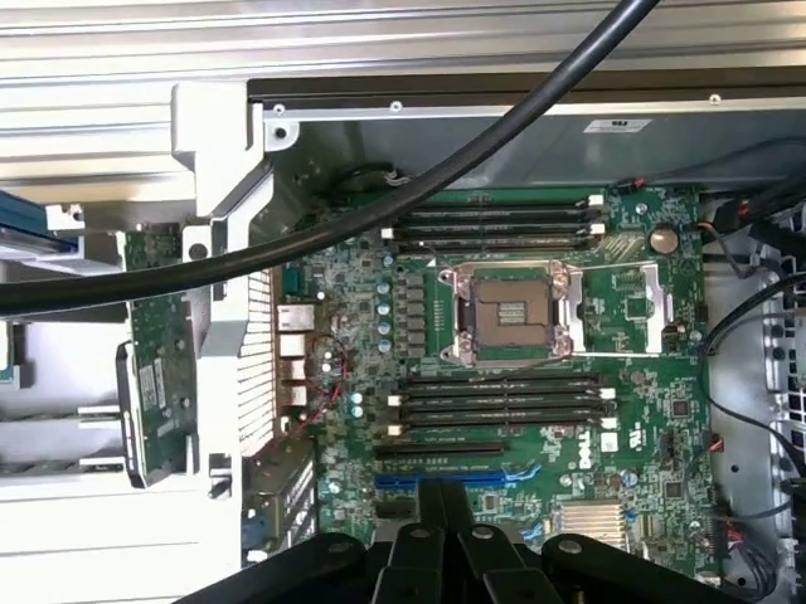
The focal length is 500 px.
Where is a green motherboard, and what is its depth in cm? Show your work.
Location: (519, 327)
Edge pixels: (308, 395), (694, 377)
Size in the image = √((694 - 308)² + (395 - 377)²) = 386 px
Physical size ≈ 28.0 cm
Distance = focal length × physical size / size in the image = 500 × 28.0 / 386 = 36.3 cm
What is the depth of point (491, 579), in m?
0.09
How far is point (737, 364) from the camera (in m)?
0.37
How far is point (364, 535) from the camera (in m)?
0.35
